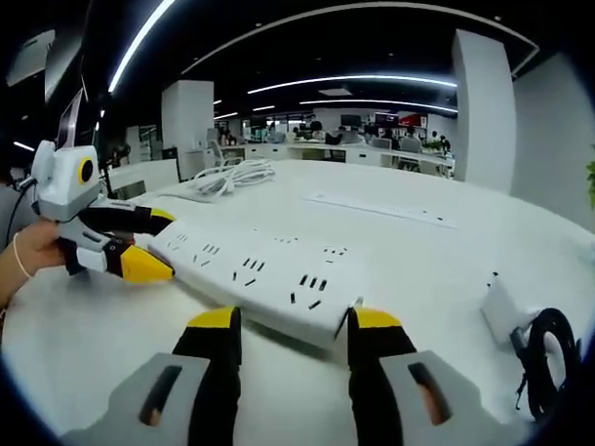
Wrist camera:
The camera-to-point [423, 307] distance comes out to 13.2 centimetres.
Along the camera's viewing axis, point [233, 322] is 8.9 centimetres out.
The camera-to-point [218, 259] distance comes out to 15.5 centimetres.
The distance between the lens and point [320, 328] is 10.6 centimetres.
